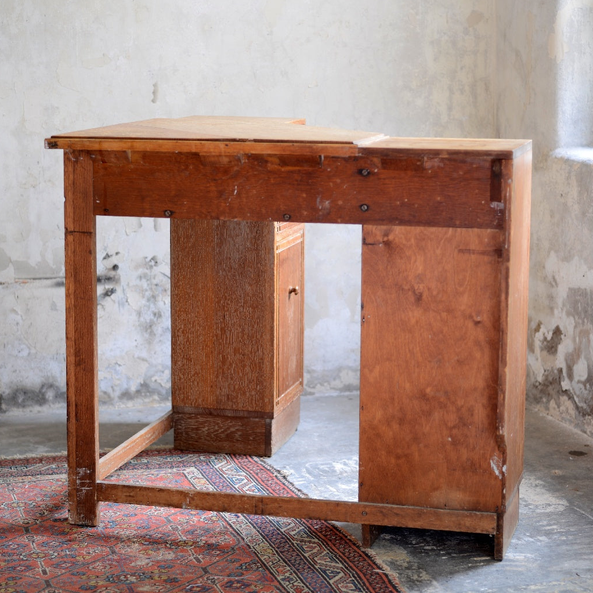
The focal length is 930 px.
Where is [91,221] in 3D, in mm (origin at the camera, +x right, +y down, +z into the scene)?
(-672, -246, 3040)

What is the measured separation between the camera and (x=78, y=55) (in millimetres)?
4463

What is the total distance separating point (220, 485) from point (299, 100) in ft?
6.83

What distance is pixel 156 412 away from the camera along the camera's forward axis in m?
4.68

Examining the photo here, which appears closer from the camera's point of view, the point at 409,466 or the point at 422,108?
the point at 409,466

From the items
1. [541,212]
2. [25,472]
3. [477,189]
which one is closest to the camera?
[477,189]

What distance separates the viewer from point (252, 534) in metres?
3.12

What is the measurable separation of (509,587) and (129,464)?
5.76ft

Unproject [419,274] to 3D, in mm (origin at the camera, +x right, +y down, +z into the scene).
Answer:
(379, -67, 2863)

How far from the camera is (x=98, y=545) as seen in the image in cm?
302

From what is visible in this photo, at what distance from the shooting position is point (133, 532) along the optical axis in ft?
10.3

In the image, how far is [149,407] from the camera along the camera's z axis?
15.7 feet

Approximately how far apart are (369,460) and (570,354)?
1741 mm

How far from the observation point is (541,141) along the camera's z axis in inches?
178

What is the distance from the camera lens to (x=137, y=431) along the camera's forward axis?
4.31m

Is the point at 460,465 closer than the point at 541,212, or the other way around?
the point at 460,465

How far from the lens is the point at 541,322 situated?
4.59 meters

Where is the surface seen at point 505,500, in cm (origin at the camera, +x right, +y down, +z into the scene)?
(65, 63, 288)

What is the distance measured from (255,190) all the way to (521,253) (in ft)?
2.86

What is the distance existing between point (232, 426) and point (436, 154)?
1772 millimetres

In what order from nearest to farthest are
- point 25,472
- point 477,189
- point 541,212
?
point 477,189, point 25,472, point 541,212

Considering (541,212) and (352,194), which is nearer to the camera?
(352,194)

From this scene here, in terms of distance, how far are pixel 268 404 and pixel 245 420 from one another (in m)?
0.13
